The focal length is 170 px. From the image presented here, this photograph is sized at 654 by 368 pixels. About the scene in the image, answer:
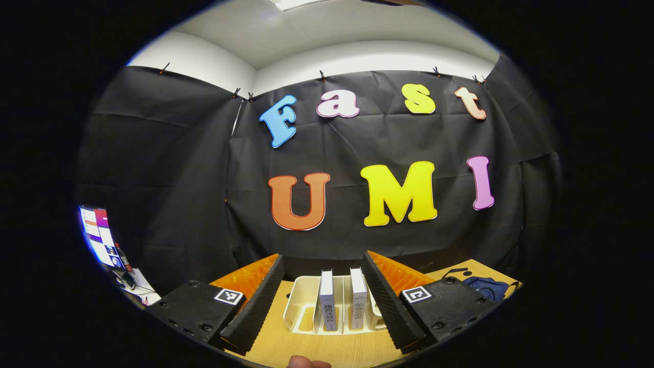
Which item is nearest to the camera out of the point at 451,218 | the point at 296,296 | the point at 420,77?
the point at 296,296

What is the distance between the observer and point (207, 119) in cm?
59.8

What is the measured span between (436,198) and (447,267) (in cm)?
43.2

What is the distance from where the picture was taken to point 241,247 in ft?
2.214

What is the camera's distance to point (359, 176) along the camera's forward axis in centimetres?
66.8

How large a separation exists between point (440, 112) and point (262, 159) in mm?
980

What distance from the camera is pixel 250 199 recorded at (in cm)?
69.2

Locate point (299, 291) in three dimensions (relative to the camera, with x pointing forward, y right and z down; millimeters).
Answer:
(423, -86, 393)

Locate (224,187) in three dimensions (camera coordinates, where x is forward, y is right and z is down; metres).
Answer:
(0.678, -0.495, 0.009)

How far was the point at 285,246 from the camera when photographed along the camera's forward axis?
67.4cm

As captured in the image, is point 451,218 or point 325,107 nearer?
point 451,218

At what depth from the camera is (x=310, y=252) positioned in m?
0.659

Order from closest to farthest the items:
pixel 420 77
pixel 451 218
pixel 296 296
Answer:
pixel 296 296 → pixel 451 218 → pixel 420 77

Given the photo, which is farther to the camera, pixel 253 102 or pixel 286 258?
pixel 253 102

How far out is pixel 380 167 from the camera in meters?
0.656

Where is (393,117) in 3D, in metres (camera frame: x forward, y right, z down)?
(0.674, 0.325, -0.375)

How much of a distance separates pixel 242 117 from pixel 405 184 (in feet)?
3.081

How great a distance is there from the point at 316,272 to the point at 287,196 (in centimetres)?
41.7

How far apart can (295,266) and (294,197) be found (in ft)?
1.215

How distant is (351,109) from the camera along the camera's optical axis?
28.39 inches

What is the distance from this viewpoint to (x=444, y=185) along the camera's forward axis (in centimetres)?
58.4

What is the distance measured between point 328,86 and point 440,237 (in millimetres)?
1076
